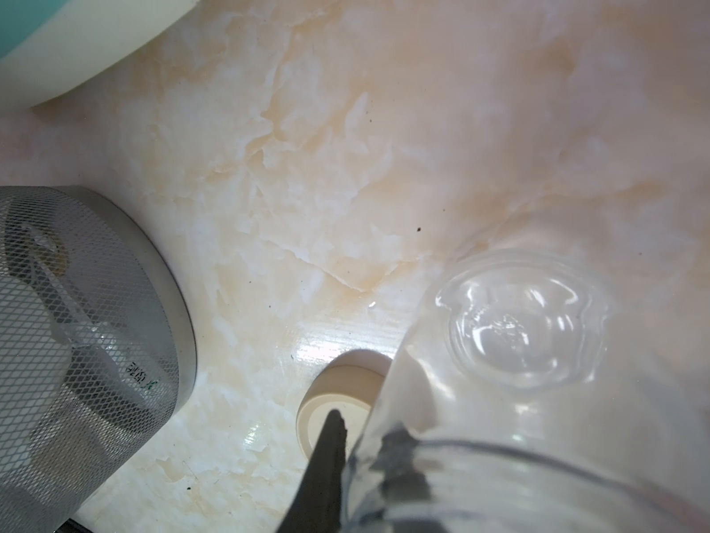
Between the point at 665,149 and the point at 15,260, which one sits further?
the point at 15,260

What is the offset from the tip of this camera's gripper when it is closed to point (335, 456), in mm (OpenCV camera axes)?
(-8, -4, -22)

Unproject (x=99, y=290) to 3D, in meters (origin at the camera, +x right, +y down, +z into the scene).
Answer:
(-0.168, 0.015, 0.202)

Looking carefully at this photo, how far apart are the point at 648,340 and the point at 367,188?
142 millimetres

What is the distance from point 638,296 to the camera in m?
0.123

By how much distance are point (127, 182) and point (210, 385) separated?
6.36 inches

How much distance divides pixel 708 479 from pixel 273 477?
0.908 feet

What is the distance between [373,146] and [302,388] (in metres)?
0.161

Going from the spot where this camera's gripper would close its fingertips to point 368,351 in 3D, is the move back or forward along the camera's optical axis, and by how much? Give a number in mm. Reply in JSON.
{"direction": "forward", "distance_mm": 89}

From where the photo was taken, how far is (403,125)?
138 mm

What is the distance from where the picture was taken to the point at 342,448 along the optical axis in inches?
3.08

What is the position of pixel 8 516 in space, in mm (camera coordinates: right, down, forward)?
(-189, 128, 174)

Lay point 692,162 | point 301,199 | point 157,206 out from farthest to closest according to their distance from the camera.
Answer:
point 157,206 > point 301,199 > point 692,162

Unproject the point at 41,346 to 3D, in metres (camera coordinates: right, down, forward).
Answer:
(-0.182, 0.043, 0.180)

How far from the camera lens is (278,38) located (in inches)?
5.83

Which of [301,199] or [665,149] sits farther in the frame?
[301,199]

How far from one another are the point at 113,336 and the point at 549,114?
27.4 centimetres

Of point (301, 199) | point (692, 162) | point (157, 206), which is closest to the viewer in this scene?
point (692, 162)

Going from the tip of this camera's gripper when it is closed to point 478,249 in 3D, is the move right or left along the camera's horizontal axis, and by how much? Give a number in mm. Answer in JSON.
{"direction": "right", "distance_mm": 56}

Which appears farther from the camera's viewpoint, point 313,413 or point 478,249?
point 313,413

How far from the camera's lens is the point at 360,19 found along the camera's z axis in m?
0.132

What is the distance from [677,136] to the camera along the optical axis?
104mm

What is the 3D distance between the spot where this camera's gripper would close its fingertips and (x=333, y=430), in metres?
0.016

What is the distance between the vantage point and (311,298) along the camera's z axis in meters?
0.190

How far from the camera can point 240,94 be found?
0.166m

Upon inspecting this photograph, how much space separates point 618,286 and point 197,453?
0.358 m

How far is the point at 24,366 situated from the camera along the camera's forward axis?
17.4cm
